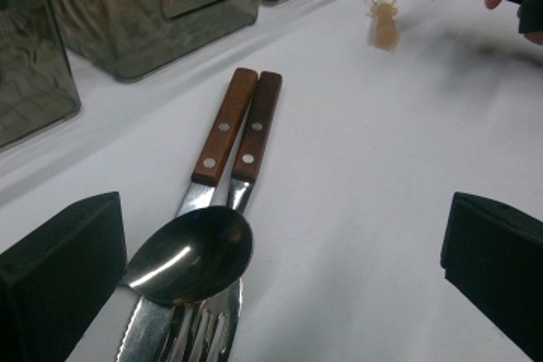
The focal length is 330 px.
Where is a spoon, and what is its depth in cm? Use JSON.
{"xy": [190, 260], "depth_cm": 12.6}
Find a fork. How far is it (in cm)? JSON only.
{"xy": [205, 325], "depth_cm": 11.8}
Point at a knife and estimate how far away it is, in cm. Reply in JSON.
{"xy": [148, 328], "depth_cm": 11.6}
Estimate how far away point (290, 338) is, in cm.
12.5
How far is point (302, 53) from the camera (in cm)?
27.2
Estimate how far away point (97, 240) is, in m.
0.071
